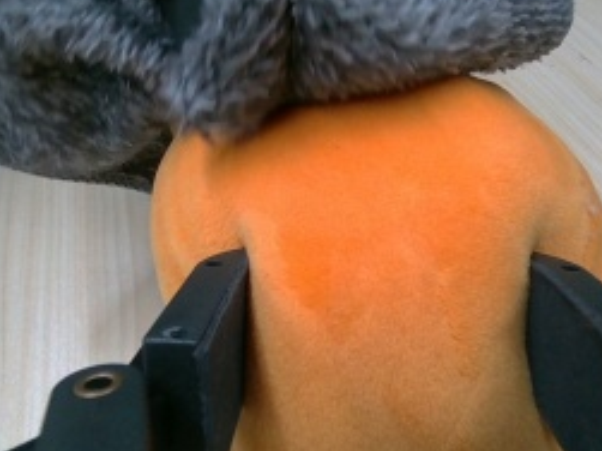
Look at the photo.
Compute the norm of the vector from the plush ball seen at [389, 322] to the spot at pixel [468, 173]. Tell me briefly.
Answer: The distance is about 0.029m.
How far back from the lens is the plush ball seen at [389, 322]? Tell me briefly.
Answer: Somewhere near 0.082m.
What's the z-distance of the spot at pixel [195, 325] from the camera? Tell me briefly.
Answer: It's 0.070m away.
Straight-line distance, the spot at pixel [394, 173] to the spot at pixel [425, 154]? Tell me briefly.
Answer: Estimated: 0.007m.
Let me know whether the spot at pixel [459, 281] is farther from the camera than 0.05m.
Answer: Yes.
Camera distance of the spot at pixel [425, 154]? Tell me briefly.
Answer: Maybe 0.091m.
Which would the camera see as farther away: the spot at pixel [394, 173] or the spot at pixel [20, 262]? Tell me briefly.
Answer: The spot at pixel [20, 262] is deeper.
